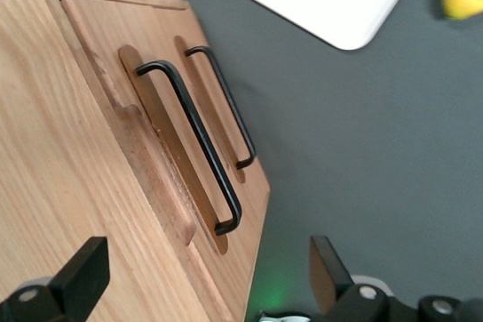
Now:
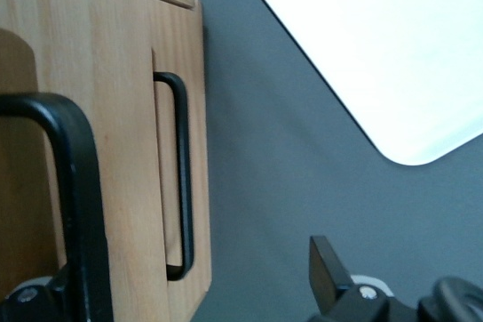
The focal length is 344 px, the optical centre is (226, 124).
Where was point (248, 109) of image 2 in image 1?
[246, 59]
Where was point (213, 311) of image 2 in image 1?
[278, 207]
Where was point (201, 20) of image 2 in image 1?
[194, 14]
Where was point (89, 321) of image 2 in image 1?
on the gripper
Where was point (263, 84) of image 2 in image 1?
[250, 38]
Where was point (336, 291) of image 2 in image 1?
on the gripper
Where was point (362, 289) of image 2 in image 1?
on the gripper
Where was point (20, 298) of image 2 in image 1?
on the gripper
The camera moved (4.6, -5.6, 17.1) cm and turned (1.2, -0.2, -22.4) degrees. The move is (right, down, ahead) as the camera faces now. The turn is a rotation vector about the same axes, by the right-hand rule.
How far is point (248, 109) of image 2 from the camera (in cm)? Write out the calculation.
Same point in image 1: (246, 59)
Lens distortion: small
Corrected for the turn = (246, 59) rotated by (-1.2, 0.2, 22.4) degrees = (269, 79)
Shift in y = 79 − 109 = -30 px
Pixels from centre = 79 − 124 = -45 px
Depth = (focal length × move down − pixels from centre × move ahead) ÷ shift = (344 × (-5.6) − (-45) × 17.1) ÷ (-30) = (-1926.4 − (-769.5)) ÷ (-30) = -1156.9 ÷ (-30) = 38.6 cm
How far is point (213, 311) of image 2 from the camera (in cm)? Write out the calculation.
Same point in image 1: (278, 207)
Lens distortion: small
Corrected for the turn = (278, 207) rotated by (-1.2, 0.2, 22.4) degrees = (242, 228)
Shift in y = 228 − 311 = -83 px
Pixels from centre = 228 − 124 = 104 px
Depth = (focal length × move down − pixels from centre × move ahead) ÷ shift = (344 × (-5.6) − 104 × 17.1) ÷ (-83) = (-1926.4 − 1778.4) ÷ (-83) = -3704.8 ÷ (-83) = 44.6 cm
